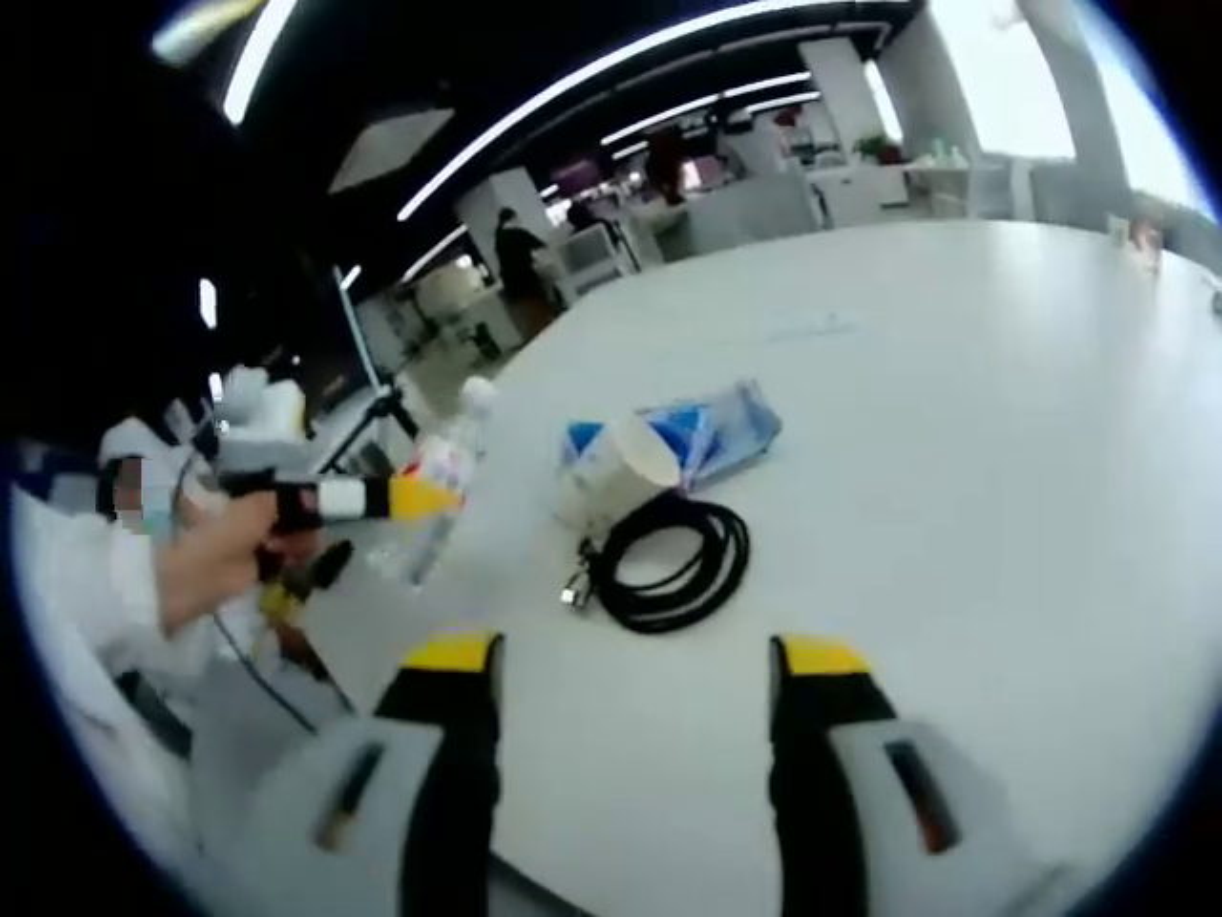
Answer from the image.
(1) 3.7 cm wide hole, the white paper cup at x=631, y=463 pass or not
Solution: nope
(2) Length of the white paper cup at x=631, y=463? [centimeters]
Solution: 9.5
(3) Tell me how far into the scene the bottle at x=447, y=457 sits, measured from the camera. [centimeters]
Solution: 27.4
